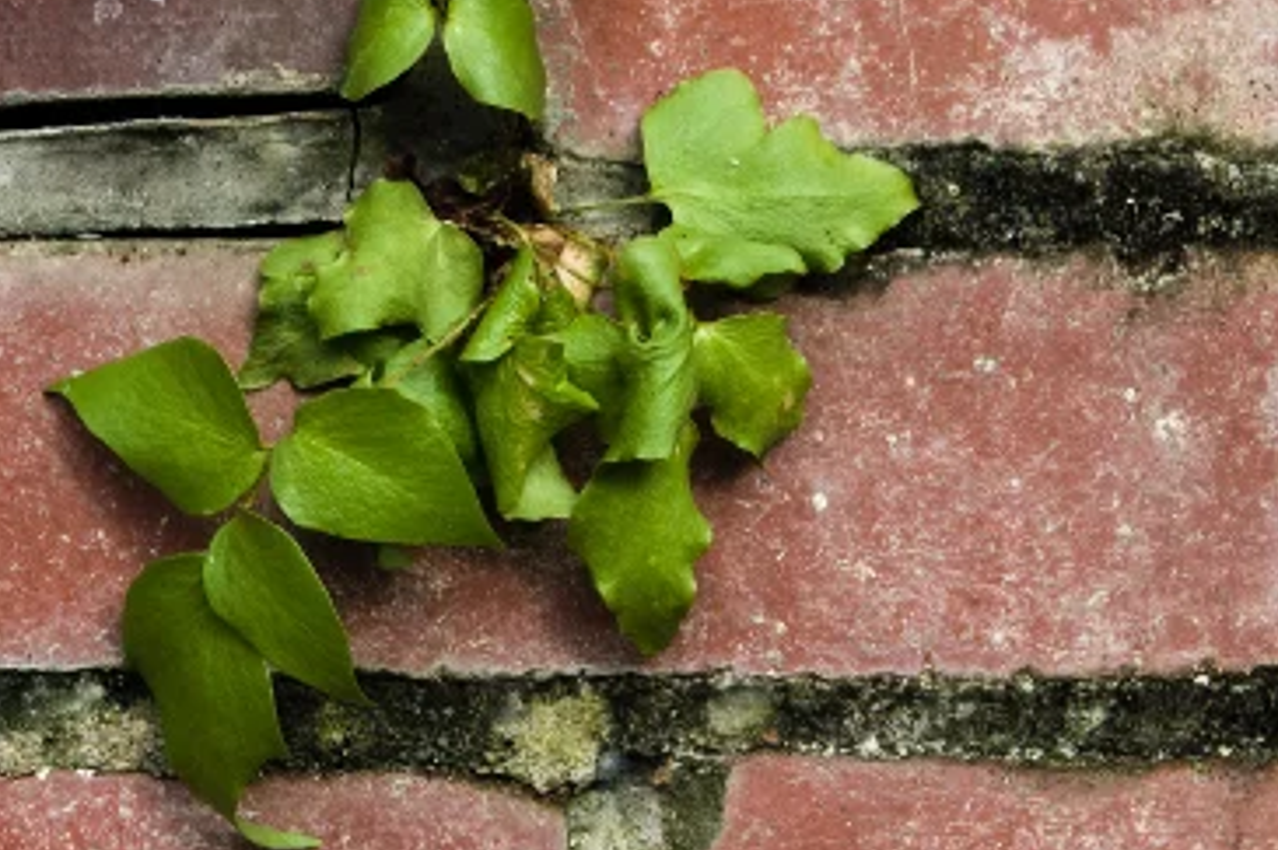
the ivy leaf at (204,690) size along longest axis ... 0.041 metres
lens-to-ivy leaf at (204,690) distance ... 0.524 metres
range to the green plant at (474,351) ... 0.516 metres
